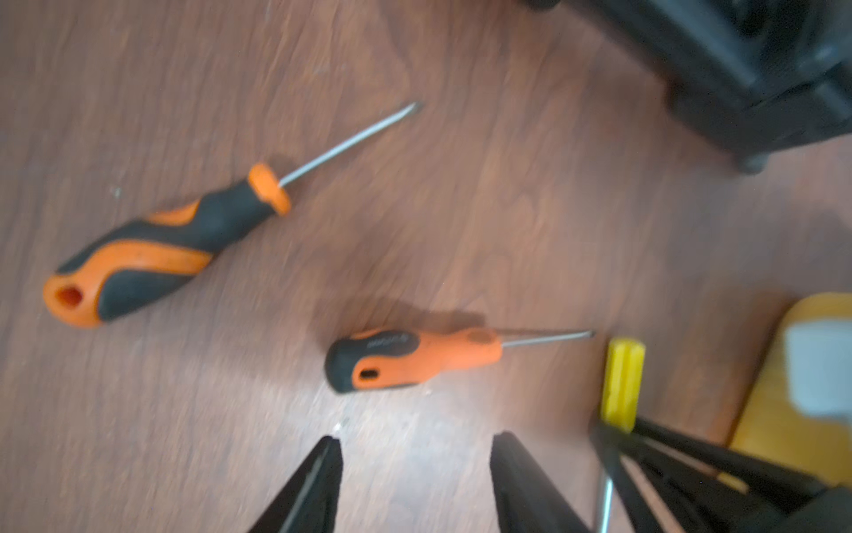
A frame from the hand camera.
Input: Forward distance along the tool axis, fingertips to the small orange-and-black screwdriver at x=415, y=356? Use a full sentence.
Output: The along-axis distance from the fingertips to the small orange-and-black screwdriver at x=415, y=356 works out to 3.7 centimetres.
